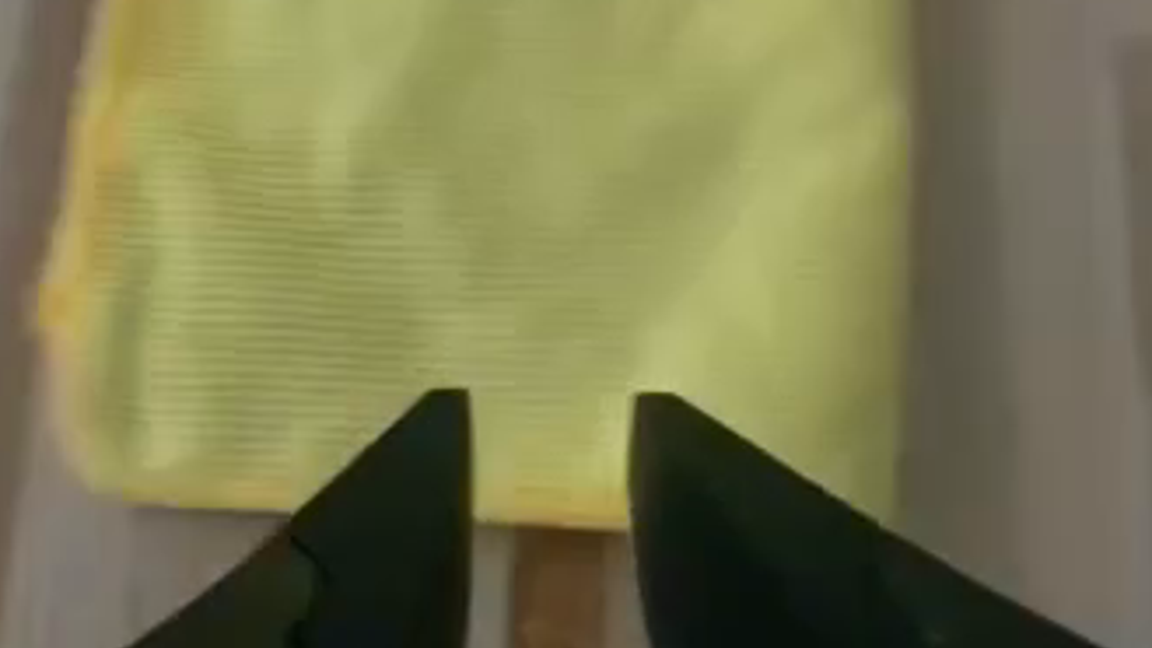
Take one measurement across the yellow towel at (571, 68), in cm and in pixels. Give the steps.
Actual span ~ 14.8 cm
Edges: (89, 68), (905, 68)
Apparent span = 905 - 89 = 816 px
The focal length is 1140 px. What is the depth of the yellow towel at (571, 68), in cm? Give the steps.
Distance = focal length * actual span / apparent span = 1140 * 14.8 / 816 = 20.7 cm
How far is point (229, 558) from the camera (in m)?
0.190
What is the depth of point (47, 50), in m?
0.222
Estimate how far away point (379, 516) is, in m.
0.076
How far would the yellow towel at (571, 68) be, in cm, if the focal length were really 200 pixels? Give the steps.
Distance = focal length * actual span / apparent span = 200 * 14.8 / 816 = 3.6 cm
